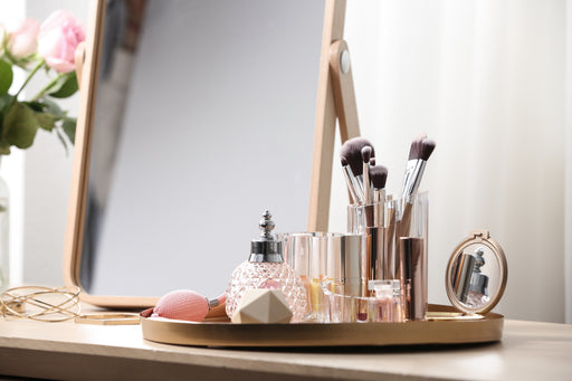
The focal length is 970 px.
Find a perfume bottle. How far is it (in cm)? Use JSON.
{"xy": [267, 273], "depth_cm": 94.2}
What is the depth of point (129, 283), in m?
1.253
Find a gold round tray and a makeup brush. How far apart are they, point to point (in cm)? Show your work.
Gold round tray: pixel (329, 332), depth ≈ 83.7 cm
Makeup brush: pixel (415, 184), depth ≈ 97.2 cm
Offset across the image ≈ 15.8 cm
Depth offset = 97.2 − 83.7 = 13.5 cm
Straight-line distance = √(offset across the image² + depth offset²) = √(15.8² + 13.5²) = 20.8 cm
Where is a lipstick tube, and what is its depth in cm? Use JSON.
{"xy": [413, 277], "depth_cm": 92.1}
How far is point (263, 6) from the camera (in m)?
1.229
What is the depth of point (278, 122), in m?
1.194
